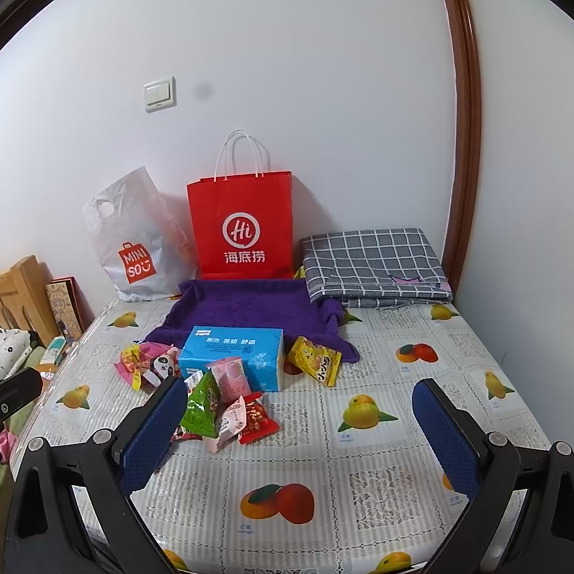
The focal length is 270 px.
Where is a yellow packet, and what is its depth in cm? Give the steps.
Position in the image: (315, 359)
Edge pixels: (289, 351), (338, 372)
Apparent size = sqrt((338 - 289)^2 + (372 - 351)^2) = 53 px
True size ≈ 8.5 cm
Depth = focal length * true size / apparent size = 270 * 8.5 / 53 = 43.3 cm
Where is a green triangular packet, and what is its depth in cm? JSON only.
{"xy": [201, 405], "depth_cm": 30.6}
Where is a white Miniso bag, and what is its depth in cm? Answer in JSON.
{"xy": [130, 247], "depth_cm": 54.5}
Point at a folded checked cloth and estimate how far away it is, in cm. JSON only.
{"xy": [374, 266], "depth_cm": 64.2}
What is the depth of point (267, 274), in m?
0.641
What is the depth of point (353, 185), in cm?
64.7
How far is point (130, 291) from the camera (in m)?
0.609
